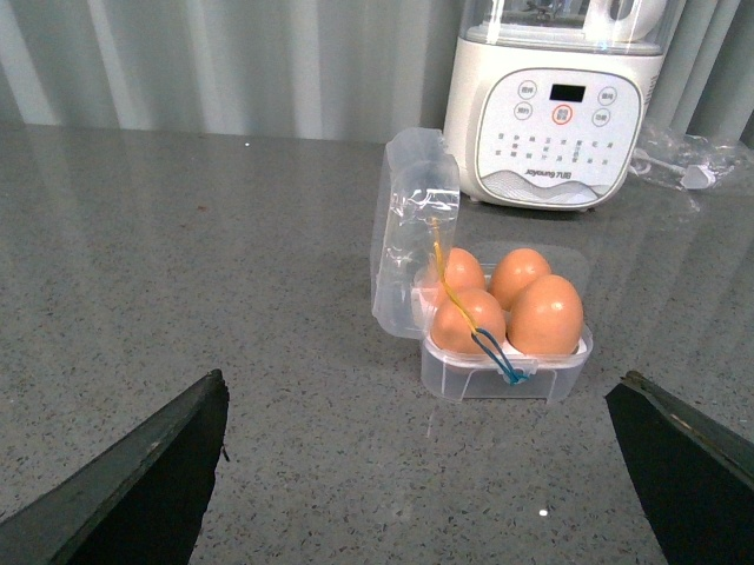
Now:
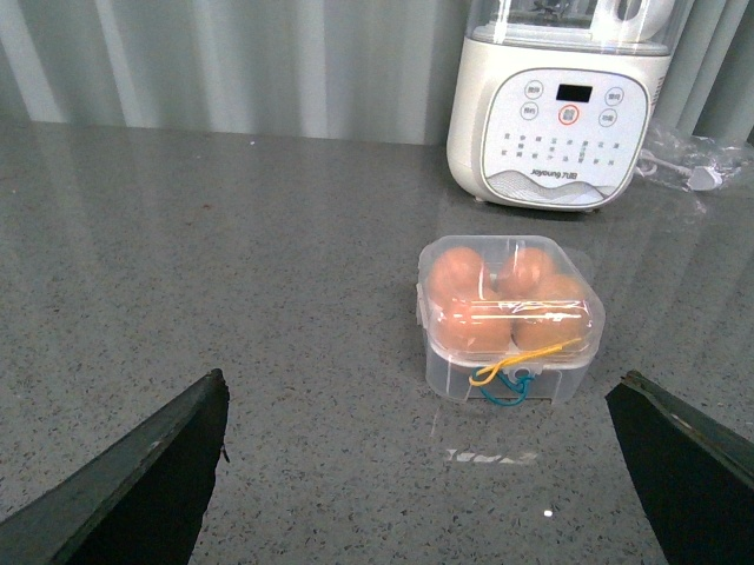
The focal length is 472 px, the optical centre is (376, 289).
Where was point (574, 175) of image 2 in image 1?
[568, 175]
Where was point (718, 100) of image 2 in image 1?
[710, 99]
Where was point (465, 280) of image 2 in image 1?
[459, 281]
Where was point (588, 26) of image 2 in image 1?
[581, 26]
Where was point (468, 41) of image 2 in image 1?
[461, 42]
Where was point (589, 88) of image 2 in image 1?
[582, 88]
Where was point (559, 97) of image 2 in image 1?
[552, 96]
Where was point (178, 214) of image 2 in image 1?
[172, 216]
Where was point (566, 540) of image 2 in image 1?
[561, 540]
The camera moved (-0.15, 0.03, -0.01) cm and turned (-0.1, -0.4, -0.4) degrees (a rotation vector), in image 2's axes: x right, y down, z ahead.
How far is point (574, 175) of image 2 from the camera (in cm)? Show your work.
Match in image 1: (568, 175)
Lens distortion: small
Without the rotation = (568, 175) rotated by (0.1, 0.4, 0.4) degrees = (573, 175)
Shift in x = 573 − 574 = -1 px, too small to triangulate
Depth by eye ≈ 47.8 cm
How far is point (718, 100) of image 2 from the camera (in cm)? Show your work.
Match in image 1: (710, 99)
Lens distortion: small
Without the rotation = (710, 99) rotated by (0.1, 0.4, 0.4) degrees = (717, 99)
Shift in x = 717 − 718 = -1 px, too small to triangulate
Depth by eye ≈ 69.2 cm
